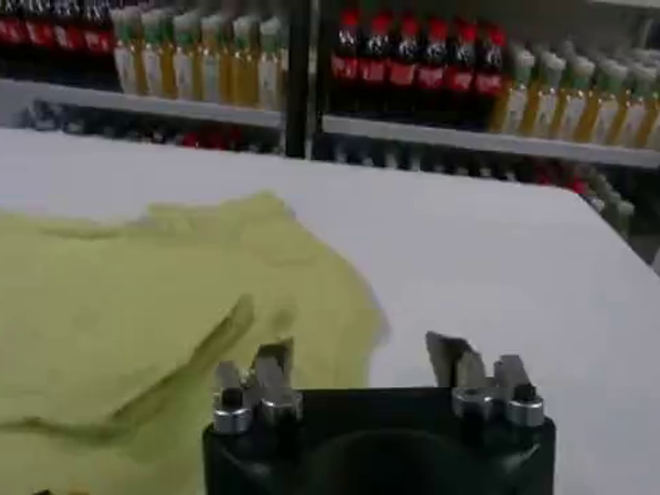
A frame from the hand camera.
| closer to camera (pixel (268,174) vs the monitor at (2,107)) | no monitor visible |
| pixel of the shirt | (94,323) |
